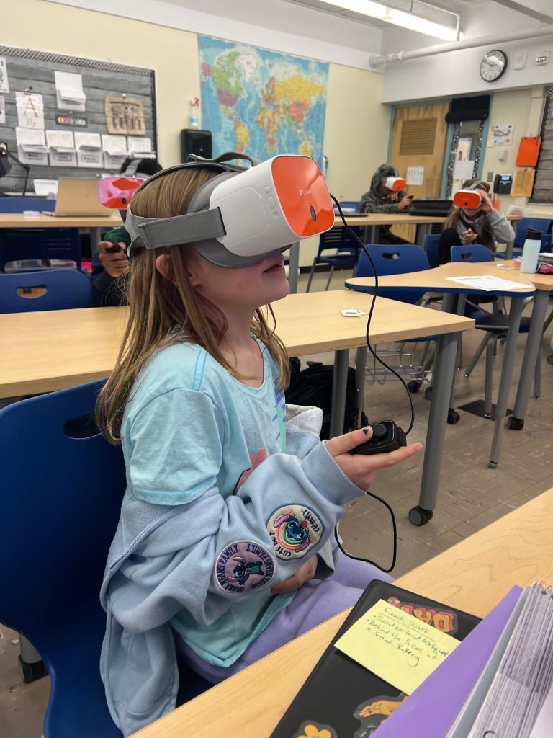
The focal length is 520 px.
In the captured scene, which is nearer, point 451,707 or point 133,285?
point 451,707

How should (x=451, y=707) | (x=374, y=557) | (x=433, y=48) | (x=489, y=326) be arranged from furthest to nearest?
(x=433, y=48) > (x=489, y=326) > (x=374, y=557) > (x=451, y=707)

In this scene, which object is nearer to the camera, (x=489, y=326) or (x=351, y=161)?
(x=489, y=326)

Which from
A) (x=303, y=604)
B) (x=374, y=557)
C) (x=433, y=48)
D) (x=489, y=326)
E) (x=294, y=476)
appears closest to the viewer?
(x=294, y=476)

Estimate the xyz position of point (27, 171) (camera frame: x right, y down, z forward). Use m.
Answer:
(-2.36, -1.87, 4.95)

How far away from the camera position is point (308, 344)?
1.38 metres

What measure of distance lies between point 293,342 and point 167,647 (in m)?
0.84

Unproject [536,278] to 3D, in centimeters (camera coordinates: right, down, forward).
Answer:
(127, -44, 255)

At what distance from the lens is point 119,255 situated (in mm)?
1789

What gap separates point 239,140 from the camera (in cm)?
622

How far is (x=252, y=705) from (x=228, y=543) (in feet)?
0.63

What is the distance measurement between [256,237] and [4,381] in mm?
653

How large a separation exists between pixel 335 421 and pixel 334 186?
6034mm

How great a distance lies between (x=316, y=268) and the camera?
283 inches

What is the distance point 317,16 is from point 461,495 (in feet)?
21.5

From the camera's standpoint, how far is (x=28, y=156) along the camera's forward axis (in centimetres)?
505

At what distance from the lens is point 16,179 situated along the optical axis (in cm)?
507

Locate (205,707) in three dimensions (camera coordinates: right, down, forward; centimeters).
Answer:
(-6, 29, 45)

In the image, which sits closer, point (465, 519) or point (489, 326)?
point (465, 519)

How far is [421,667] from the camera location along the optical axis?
472 millimetres

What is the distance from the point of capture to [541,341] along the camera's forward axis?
8.63ft

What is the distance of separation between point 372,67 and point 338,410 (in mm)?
6941

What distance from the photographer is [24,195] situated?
4887 mm
